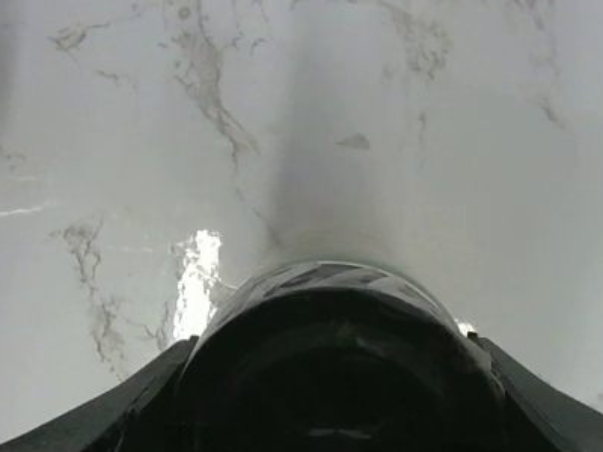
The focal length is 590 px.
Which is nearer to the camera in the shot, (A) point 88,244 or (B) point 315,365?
(B) point 315,365

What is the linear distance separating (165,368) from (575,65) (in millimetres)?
192

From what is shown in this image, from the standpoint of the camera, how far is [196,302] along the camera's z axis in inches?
9.27

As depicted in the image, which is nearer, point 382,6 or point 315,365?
point 315,365

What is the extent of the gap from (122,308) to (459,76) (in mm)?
158

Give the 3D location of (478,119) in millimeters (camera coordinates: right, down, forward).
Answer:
(68, -41, 227)

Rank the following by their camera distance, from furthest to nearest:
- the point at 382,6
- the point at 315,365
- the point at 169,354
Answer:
the point at 382,6 → the point at 169,354 → the point at 315,365

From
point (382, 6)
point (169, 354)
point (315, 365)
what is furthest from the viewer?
point (382, 6)

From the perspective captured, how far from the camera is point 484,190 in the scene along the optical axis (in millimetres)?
230

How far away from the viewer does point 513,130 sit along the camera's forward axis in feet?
0.747

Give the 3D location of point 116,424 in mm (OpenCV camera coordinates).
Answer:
(-29, 31, 91)

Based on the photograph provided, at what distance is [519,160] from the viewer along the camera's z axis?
9.00 inches

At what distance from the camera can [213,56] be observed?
0.227 metres

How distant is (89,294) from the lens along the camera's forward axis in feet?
0.774

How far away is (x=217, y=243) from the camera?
9.18 inches

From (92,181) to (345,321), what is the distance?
0.164m

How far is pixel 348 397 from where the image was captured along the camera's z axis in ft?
0.316

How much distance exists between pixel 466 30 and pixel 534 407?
0.554 ft

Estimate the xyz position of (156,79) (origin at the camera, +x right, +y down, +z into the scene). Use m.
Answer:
(-0.054, -0.054, 0.228)

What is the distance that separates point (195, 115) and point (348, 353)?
15.4 cm

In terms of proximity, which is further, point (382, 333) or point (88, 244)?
point (88, 244)

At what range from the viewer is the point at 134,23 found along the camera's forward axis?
227mm

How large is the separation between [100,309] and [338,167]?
10.9 centimetres
